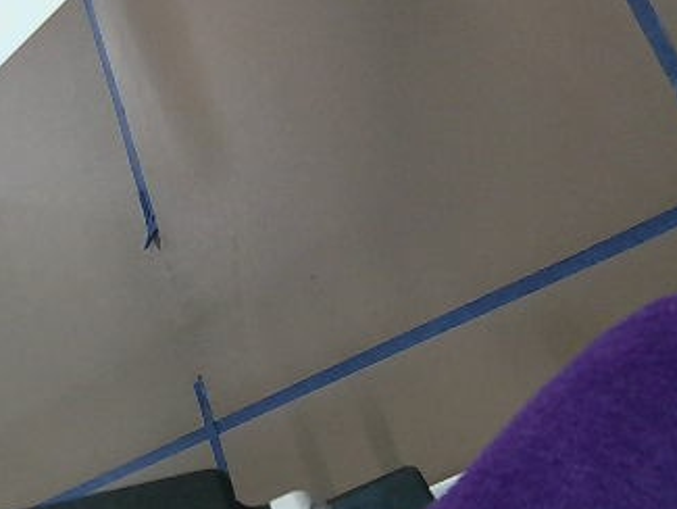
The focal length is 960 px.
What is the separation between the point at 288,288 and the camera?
0.674 m

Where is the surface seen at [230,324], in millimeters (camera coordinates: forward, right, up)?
(708, -80, -52)

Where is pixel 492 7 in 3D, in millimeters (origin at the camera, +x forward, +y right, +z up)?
(577, 91, 147)

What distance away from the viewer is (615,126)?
53.1cm

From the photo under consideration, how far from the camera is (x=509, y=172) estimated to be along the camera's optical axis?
1.871ft

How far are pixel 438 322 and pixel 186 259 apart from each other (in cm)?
22.8

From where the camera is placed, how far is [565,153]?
54.9cm

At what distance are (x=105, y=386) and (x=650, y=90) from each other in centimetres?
49.4

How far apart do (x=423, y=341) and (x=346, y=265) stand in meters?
0.076

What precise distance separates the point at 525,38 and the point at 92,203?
16.17 inches

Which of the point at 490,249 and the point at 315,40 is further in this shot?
the point at 315,40

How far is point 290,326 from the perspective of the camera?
67.3 centimetres

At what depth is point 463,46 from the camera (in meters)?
0.589

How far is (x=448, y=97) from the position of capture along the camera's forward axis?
0.595 meters

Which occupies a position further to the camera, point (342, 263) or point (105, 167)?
point (105, 167)

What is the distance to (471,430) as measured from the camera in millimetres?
585

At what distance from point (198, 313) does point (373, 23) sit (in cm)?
25.5

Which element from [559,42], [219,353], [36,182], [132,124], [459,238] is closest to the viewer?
[559,42]

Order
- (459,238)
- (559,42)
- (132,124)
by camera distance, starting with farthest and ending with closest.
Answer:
(132,124), (459,238), (559,42)

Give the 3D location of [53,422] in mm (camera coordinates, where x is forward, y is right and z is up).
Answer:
(841, -253, -149)

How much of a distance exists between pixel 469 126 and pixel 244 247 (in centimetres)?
19.9

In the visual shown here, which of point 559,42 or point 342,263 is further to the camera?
point 342,263

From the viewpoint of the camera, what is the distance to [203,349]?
2.384 feet
